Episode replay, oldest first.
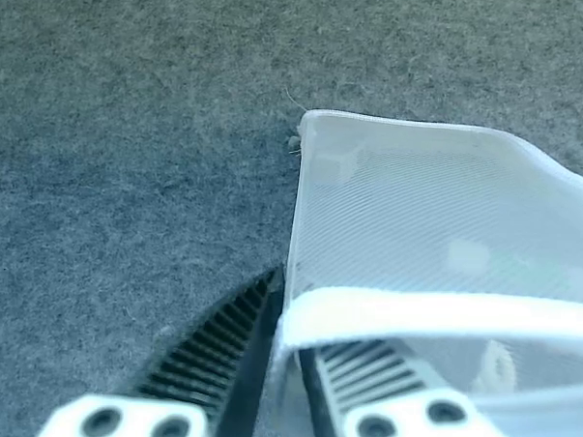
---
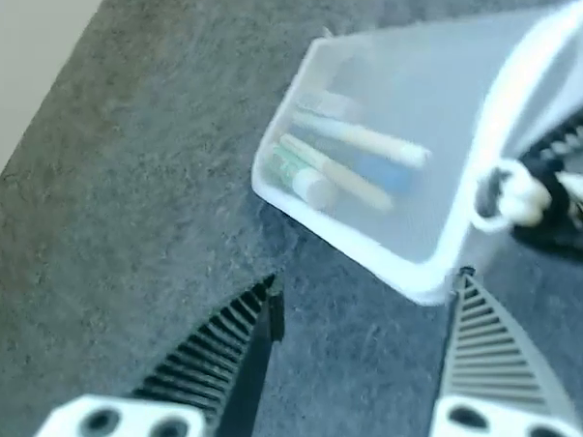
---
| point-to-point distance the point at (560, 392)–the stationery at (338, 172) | 200 mm |
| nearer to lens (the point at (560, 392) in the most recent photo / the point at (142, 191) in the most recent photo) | the point at (560, 392) in the most recent photo |
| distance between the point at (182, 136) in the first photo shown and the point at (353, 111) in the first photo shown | 113 mm |
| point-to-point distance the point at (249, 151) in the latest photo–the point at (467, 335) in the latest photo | 277 mm |
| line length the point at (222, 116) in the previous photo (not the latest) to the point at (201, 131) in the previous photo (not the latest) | 17 mm |
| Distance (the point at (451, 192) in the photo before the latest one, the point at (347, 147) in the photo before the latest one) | 66 mm |
